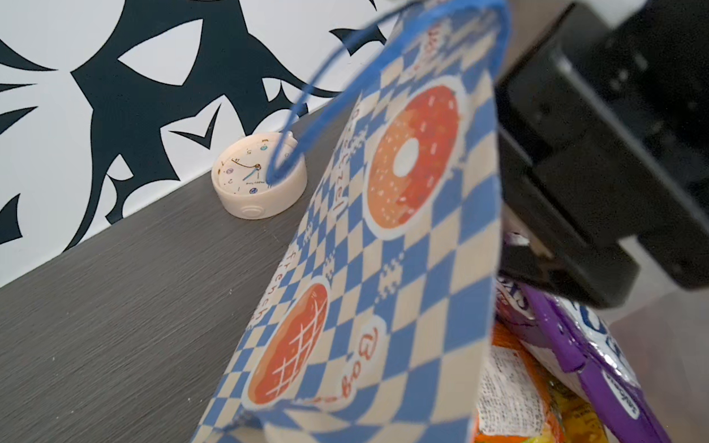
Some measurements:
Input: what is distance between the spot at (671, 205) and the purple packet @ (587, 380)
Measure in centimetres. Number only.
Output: 14.9
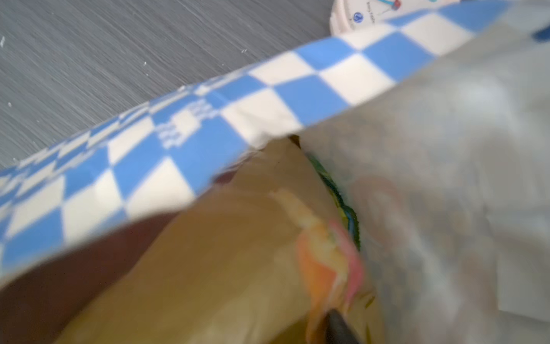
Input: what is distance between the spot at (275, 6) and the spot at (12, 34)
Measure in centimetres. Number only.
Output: 29.8
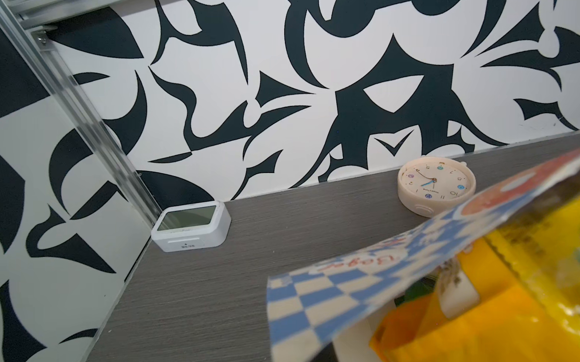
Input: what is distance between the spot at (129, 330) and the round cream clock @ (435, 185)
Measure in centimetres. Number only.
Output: 54.6
